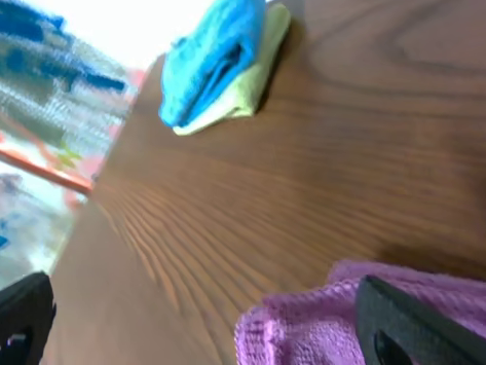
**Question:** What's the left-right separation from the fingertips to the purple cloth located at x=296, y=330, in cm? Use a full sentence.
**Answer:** The left/right gap between the gripper fingers and the purple cloth located at x=296, y=330 measures 3.9 cm right.

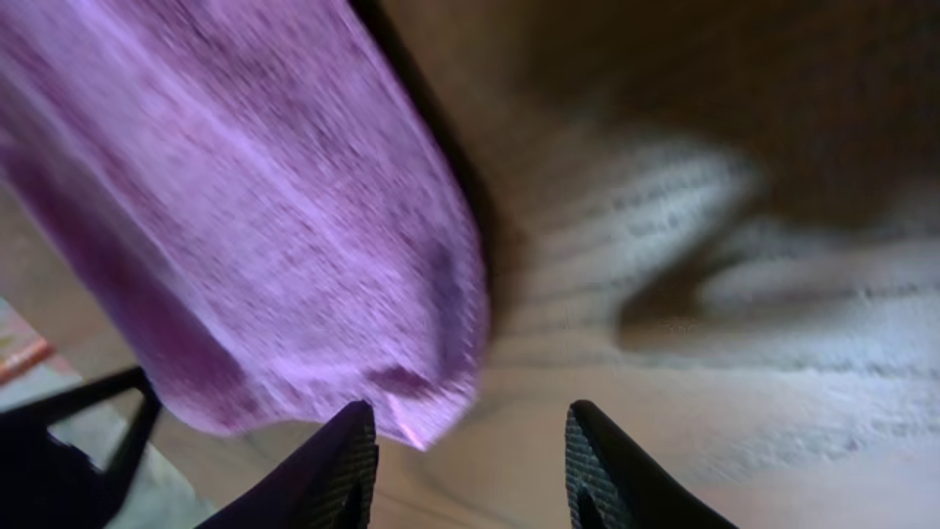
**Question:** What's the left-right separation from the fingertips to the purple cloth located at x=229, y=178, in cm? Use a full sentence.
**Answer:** The left/right gap between the gripper fingers and the purple cloth located at x=229, y=178 measures 6.9 cm left.

